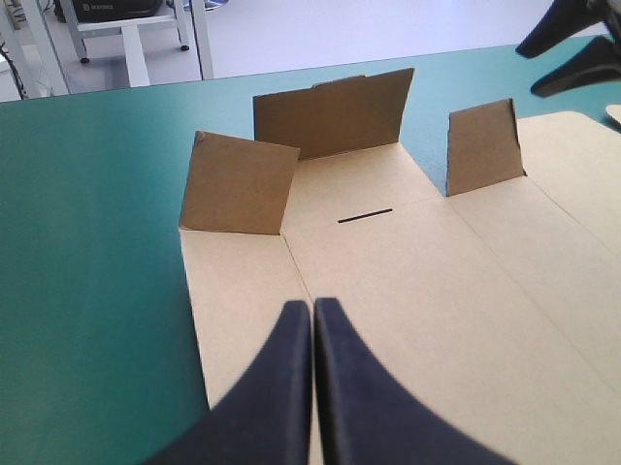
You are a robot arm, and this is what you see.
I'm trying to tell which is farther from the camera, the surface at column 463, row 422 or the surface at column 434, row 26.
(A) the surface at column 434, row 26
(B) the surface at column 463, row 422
A
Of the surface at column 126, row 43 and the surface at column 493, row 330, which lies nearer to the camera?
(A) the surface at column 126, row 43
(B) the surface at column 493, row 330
B
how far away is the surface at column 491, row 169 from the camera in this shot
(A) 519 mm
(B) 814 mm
A
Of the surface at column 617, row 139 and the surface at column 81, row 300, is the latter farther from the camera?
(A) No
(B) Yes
A
